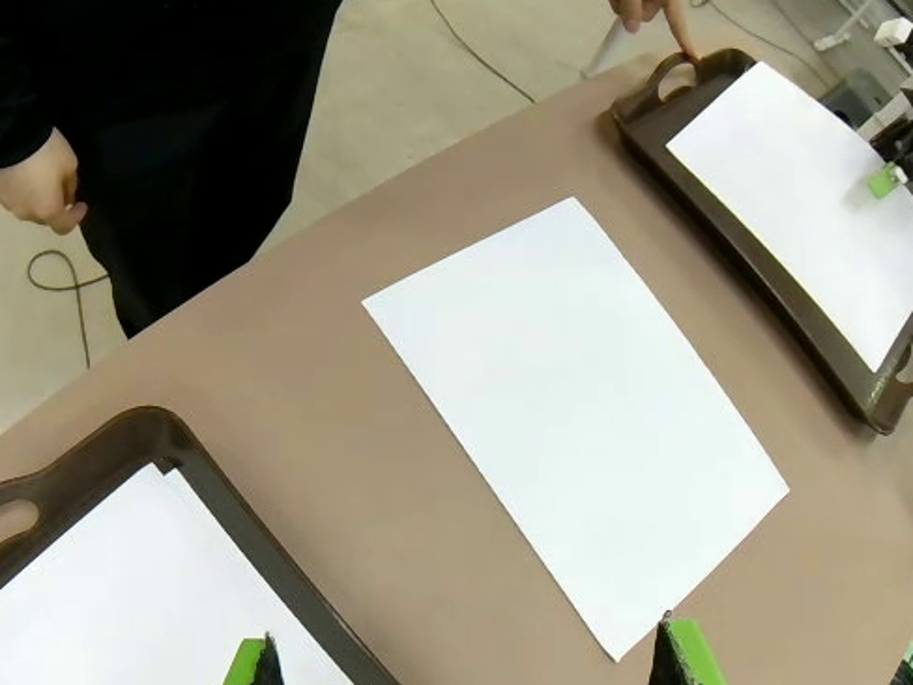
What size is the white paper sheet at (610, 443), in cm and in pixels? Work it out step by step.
True span ≈ 29.2 cm
Edges: (474, 248), (703, 577)
Apparent span = sqrt((703 - 474)^2 + (577 - 248)^2) = 401 px
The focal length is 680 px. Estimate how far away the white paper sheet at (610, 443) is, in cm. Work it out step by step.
Depth = focal length * true span / apparent span = 680 * 29.2 / 401 = 49.5 cm
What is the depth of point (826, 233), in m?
0.562
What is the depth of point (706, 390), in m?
0.502
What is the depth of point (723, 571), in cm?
45.9
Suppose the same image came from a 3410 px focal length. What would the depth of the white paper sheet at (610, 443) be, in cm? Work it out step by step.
Depth = focal length * true span / apparent span = 3410 * 29.2 / 401 = 248.3 cm
